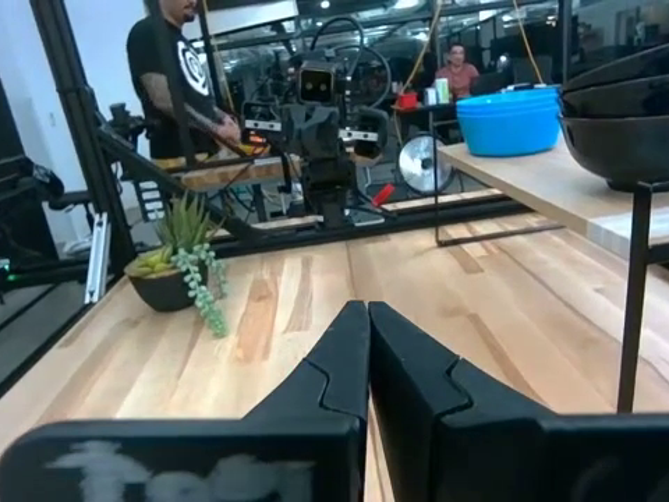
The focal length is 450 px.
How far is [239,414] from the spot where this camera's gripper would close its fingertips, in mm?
311

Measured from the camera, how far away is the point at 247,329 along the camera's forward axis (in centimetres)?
52.2

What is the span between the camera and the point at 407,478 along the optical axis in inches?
2.92

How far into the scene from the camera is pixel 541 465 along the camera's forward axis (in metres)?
0.036

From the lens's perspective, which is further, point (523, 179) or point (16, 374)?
point (16, 374)

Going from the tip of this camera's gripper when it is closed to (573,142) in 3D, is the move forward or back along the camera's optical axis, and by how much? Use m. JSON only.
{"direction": "forward", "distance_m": 0.212}

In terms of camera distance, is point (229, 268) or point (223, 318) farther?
point (229, 268)

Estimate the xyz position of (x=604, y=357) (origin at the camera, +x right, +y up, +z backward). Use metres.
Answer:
(0.229, -0.091, -0.382)

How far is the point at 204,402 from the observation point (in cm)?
40.4

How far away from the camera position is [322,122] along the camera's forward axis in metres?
0.552

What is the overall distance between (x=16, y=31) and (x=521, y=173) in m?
4.550

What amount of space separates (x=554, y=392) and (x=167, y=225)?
0.484 m

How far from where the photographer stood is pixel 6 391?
18.33 inches

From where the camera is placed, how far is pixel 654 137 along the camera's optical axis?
270mm

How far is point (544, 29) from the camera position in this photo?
3766 mm

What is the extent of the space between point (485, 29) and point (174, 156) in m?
2.982

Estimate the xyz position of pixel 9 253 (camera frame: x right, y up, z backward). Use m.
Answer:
(-0.577, -0.004, -0.793)

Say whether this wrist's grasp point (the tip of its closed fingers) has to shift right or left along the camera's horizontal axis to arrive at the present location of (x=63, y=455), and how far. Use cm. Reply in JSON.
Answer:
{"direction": "left", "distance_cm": 3.1}

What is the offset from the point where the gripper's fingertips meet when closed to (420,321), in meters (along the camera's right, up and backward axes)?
(0.081, -0.057, -0.375)

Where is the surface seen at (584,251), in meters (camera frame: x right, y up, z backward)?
(0.324, -0.001, -0.584)

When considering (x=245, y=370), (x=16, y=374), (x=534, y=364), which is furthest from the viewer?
(x=16, y=374)

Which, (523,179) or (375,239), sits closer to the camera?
(523,179)

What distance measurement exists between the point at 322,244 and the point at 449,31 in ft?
11.972

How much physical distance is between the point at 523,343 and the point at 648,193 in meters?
0.227

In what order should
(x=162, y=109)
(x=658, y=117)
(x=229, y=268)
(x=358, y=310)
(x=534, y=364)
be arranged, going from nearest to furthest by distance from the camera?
(x=358, y=310) → (x=658, y=117) → (x=534, y=364) → (x=229, y=268) → (x=162, y=109)

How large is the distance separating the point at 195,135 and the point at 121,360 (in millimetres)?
1628

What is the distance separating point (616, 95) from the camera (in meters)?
0.276
